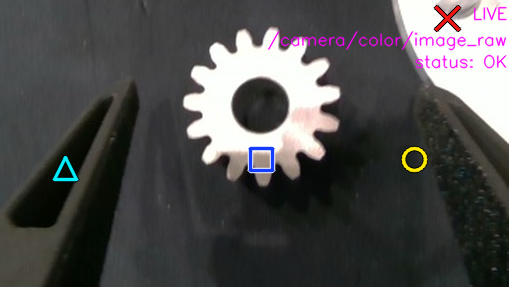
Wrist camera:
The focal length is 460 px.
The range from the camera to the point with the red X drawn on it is 133 millimetres.
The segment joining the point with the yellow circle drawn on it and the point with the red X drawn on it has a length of 43 millimetres.
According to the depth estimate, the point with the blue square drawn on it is 122 millimetres from the camera.
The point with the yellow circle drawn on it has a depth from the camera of 142 millimetres.
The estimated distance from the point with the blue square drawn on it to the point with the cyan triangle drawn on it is 50 millimetres.
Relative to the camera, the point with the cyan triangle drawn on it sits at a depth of 93 millimetres.
